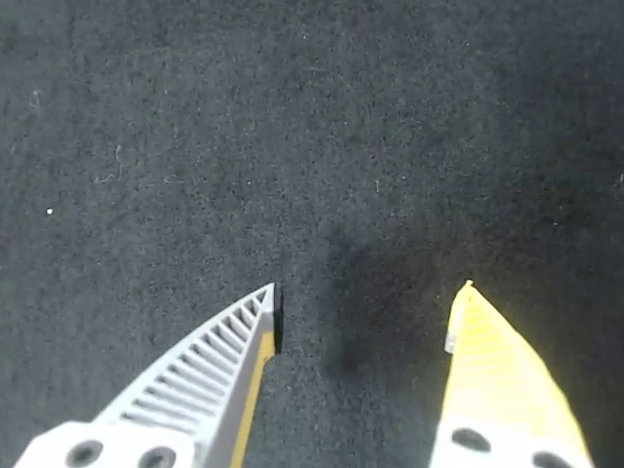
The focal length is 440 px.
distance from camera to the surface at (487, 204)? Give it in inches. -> ~5.8 inches.
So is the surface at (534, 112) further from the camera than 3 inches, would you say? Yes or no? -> Yes.
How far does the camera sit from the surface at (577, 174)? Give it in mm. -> ~145 millimeters.
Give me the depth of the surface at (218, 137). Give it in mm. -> ~164 millimeters.
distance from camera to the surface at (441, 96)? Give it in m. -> ~0.154 meters.
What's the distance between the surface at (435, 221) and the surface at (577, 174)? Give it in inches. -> ~1.9 inches.
